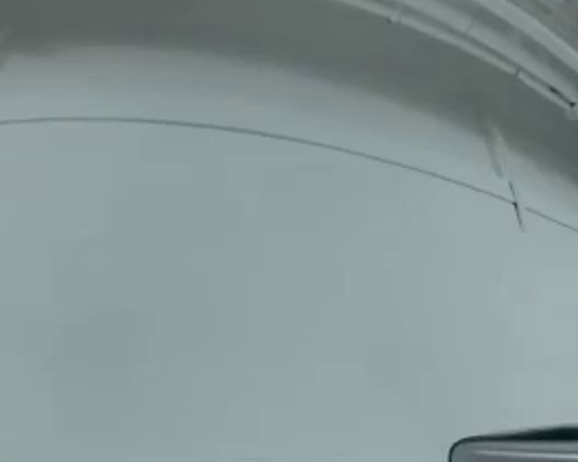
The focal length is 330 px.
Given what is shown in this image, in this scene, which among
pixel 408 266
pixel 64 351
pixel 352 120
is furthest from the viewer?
pixel 352 120

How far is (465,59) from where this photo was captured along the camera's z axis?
1991mm

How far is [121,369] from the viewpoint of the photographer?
2.458 ft

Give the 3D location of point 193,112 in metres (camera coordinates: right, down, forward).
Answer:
(-0.346, -0.448, 1.232)

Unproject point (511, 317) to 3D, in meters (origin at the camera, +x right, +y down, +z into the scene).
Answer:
(0.917, 0.303, 1.169)

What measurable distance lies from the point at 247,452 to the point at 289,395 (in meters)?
0.193

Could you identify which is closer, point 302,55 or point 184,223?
point 184,223

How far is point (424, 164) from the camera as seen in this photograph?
1430 mm

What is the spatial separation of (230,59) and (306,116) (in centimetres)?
47.8

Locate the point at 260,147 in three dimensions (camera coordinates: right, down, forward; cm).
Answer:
(-10.0, -30.3, 122.6)

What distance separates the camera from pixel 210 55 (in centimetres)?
149.6

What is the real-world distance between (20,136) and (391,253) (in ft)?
4.535

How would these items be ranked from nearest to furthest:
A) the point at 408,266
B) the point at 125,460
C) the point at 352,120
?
1. the point at 125,460
2. the point at 408,266
3. the point at 352,120

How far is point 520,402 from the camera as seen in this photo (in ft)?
3.249

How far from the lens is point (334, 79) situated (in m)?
1.606

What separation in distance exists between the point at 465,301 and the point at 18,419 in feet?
4.891

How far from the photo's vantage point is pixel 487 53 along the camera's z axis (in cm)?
145.6

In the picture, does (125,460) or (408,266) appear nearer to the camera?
(125,460)

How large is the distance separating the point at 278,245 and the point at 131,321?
19.22 inches

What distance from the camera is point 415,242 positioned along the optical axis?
1.199m

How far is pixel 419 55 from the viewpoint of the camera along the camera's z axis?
1967 mm

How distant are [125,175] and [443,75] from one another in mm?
1903
